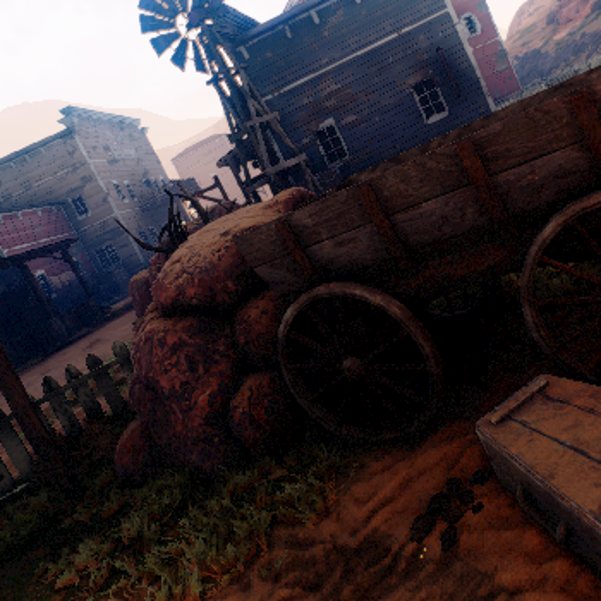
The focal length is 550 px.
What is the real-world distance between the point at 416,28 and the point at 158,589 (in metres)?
18.8

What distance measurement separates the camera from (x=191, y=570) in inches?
141

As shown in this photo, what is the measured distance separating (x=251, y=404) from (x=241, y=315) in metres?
0.71

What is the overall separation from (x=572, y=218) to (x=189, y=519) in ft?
10.9

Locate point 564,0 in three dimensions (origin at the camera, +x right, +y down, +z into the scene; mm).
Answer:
(26648, -30436, 48399)

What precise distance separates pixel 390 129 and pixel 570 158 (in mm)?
17853

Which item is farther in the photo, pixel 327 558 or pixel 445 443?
pixel 445 443

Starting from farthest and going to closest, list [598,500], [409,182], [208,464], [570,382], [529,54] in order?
[529,54]
[208,464]
[409,182]
[570,382]
[598,500]

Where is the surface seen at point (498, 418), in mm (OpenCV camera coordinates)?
(935, 539, 2554)

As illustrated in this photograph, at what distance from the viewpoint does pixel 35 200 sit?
1597 inches

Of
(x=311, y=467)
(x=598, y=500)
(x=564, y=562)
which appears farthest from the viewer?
(x=311, y=467)

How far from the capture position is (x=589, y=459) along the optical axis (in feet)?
6.65

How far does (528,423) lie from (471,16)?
39.4m

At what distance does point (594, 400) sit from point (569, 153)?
46.2 inches

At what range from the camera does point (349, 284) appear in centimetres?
342

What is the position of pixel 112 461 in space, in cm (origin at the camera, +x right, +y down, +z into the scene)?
(-184, 157, 643)

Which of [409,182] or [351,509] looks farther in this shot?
[351,509]

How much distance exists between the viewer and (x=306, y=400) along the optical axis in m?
3.99

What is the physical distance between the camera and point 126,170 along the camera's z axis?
4474cm

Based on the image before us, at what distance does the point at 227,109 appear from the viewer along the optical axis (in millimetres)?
15430

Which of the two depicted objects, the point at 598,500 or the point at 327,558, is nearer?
the point at 598,500

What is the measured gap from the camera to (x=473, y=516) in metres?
2.67

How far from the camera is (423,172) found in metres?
2.90
